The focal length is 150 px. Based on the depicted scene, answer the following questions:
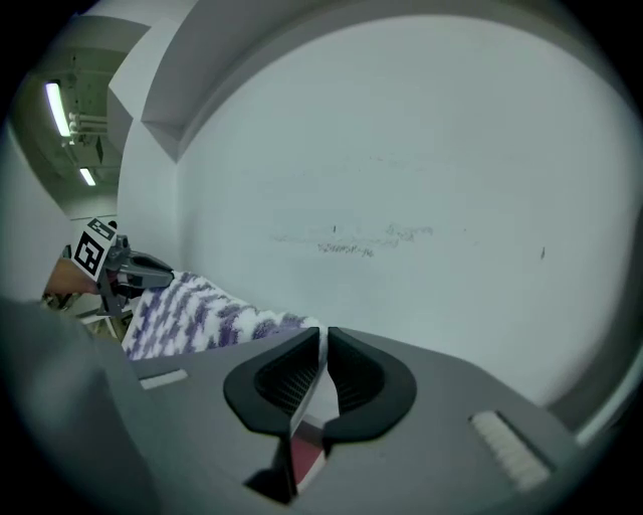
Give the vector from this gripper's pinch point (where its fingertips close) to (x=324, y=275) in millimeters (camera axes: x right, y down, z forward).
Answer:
(8, -34, 39)

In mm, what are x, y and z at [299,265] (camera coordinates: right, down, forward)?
(-24, 11, 157)

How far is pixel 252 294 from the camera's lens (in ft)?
0.663

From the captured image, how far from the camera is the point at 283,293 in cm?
17.3

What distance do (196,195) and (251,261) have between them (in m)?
0.239

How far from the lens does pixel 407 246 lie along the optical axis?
0.356 ft

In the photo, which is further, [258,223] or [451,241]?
[258,223]

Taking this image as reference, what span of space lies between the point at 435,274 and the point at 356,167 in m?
0.108

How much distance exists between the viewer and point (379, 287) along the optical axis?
0.123 meters

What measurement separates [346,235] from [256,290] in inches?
5.72

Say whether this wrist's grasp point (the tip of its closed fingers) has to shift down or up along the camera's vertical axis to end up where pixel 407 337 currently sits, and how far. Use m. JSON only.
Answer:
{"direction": "down", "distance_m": 0.021}

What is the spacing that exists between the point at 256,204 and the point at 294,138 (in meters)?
0.090

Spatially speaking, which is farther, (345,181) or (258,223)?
(258,223)

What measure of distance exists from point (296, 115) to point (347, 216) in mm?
132

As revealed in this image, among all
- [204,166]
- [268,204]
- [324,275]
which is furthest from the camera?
[204,166]

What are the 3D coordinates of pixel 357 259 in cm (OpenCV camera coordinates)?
(2.9, 0.3, 12.8)

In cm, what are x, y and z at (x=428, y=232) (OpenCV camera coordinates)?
(7.9, -1.7, 10.0)

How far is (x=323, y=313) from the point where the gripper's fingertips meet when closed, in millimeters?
47

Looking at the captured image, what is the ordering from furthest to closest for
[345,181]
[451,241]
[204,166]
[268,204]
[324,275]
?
[204,166] > [268,204] > [324,275] > [345,181] > [451,241]

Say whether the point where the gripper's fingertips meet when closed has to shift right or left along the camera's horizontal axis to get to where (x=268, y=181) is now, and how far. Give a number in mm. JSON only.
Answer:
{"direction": "left", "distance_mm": 56}

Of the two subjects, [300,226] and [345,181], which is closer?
[345,181]

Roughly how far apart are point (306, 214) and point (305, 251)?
0.121 feet

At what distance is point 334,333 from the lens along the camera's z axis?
0.311 feet

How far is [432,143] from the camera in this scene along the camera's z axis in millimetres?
86

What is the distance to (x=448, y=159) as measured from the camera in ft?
0.272

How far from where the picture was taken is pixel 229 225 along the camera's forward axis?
0.208 metres

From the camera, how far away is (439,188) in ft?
0.298
